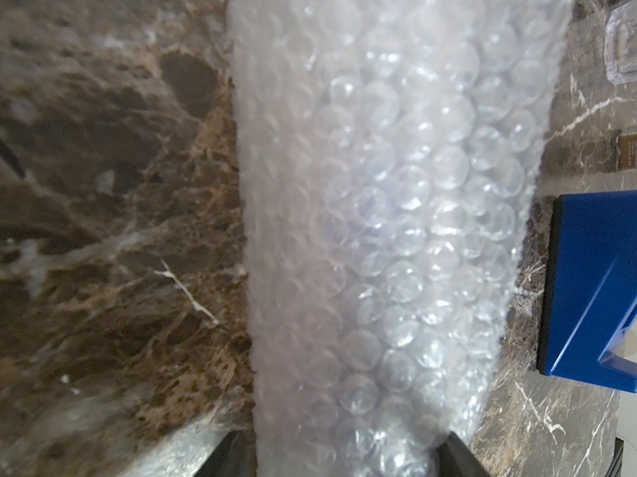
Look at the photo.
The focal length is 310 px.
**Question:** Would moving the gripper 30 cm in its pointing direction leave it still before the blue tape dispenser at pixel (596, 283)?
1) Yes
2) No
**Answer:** 2

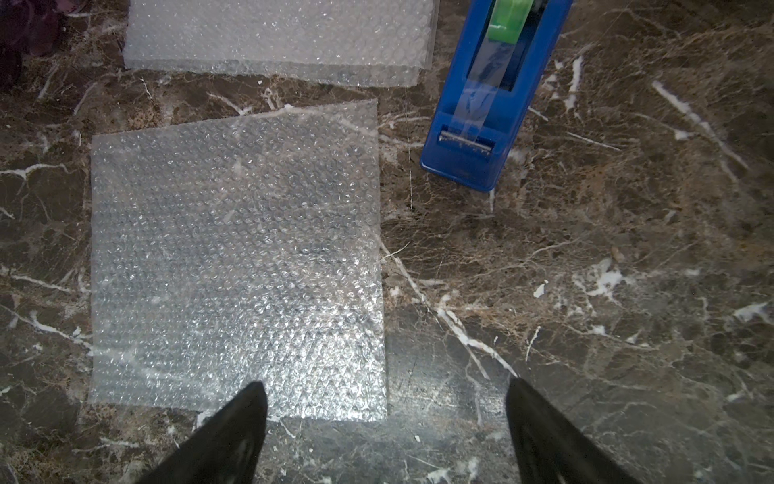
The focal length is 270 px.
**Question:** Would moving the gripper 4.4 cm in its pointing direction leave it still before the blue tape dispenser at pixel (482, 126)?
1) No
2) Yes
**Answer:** 2

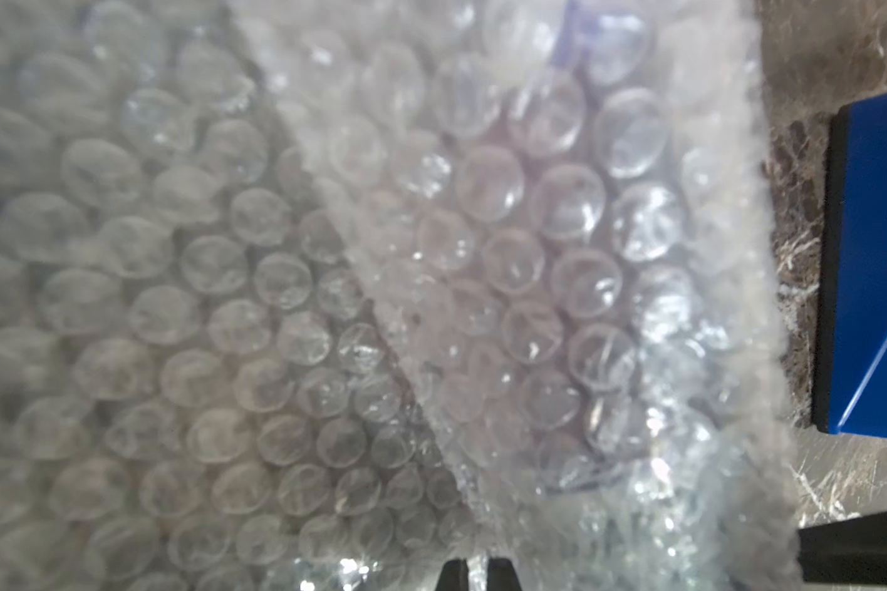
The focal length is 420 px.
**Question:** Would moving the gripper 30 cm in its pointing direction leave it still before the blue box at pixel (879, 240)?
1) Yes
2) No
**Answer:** 2

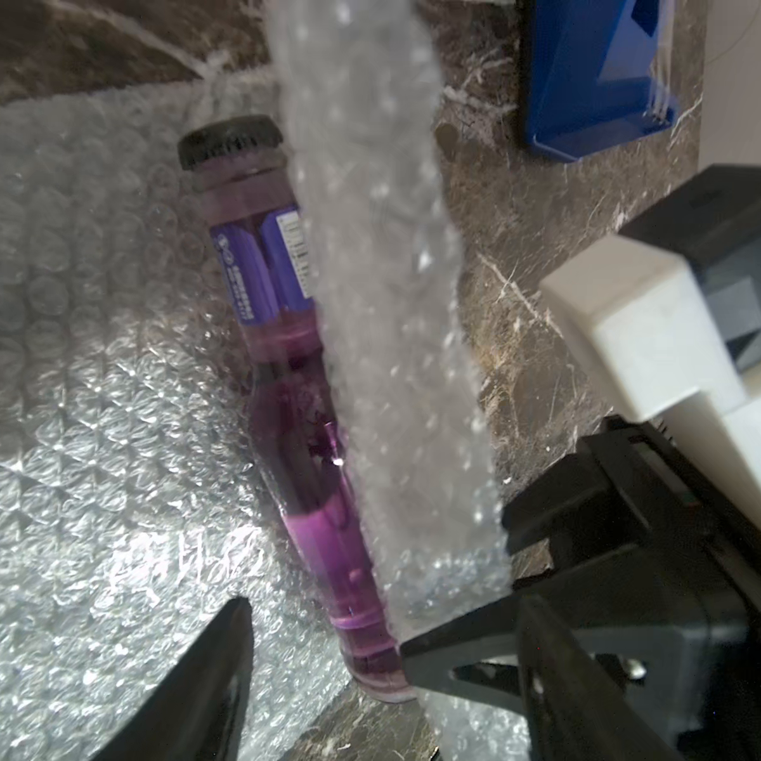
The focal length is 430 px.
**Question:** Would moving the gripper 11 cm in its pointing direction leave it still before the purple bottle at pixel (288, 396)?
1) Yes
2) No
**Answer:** 2

